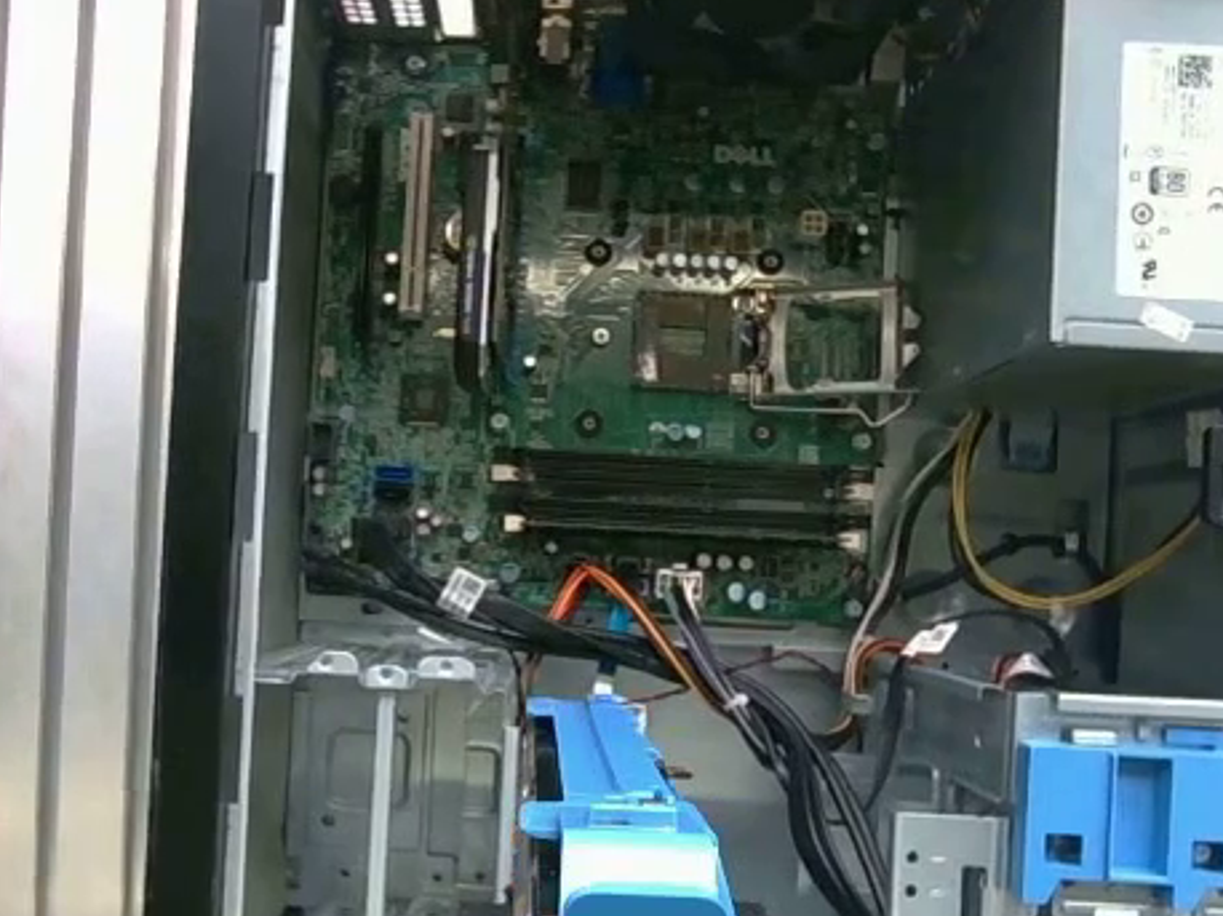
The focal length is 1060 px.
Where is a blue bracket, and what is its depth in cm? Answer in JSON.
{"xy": [1192, 815], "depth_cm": 30.2}
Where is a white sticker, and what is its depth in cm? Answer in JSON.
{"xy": [1192, 140], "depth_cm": 31.7}
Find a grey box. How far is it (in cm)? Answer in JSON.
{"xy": [1018, 172], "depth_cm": 34.4}
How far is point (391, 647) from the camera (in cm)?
44.1
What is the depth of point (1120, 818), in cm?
30.5
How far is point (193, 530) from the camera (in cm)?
30.0
